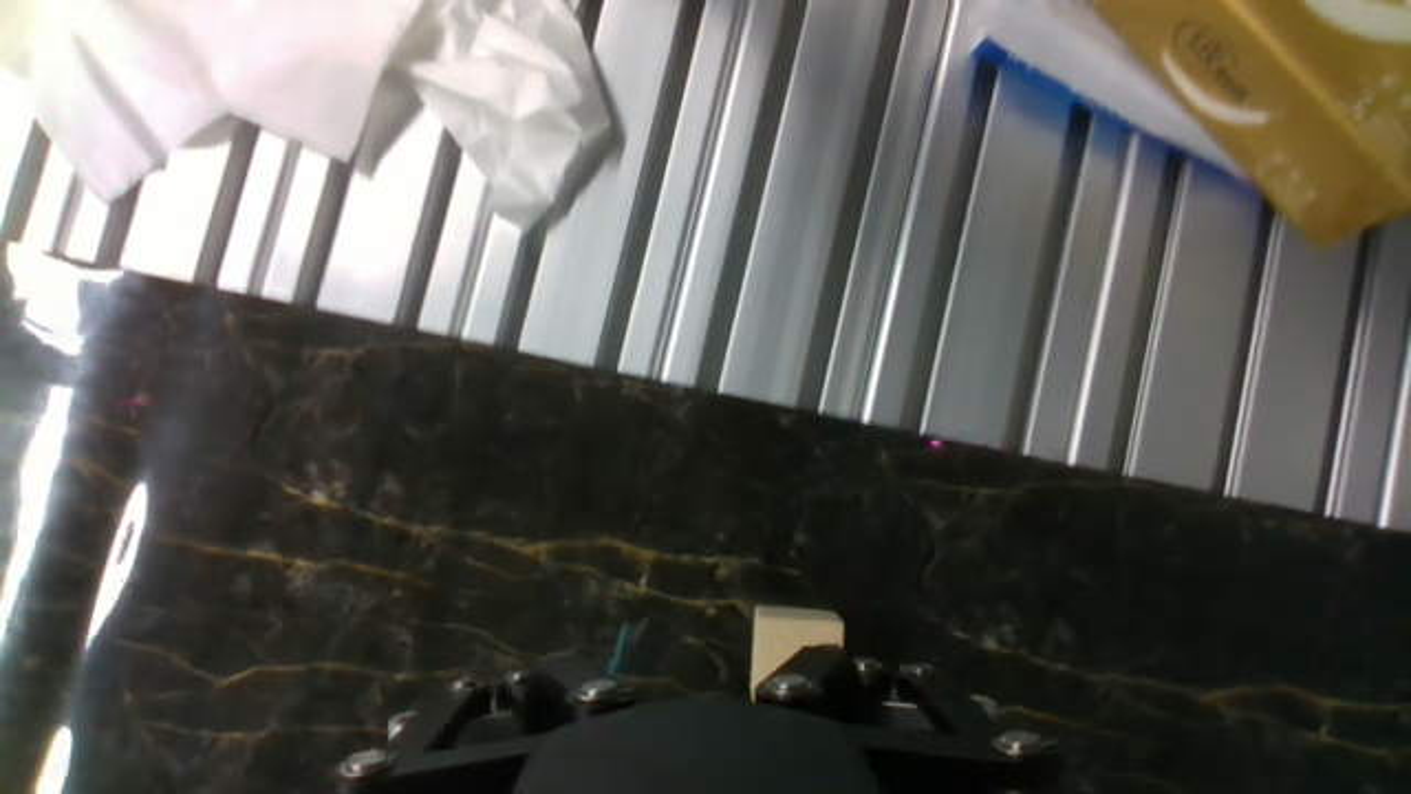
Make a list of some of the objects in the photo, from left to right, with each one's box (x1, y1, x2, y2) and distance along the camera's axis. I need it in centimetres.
1. crumpled white tissue: [0, 0, 611, 225]; 39.1 cm
2. white paper sheet: [0, 0, 225, 201]; 39.1 cm
3. white paper sheet: [146, 0, 421, 161]; 38.7 cm
4. crumpled white tissue: [968, 0, 1241, 174]; 36.7 cm
5. yellow tissue package: [1089, 0, 1411, 245]; 30.4 cm

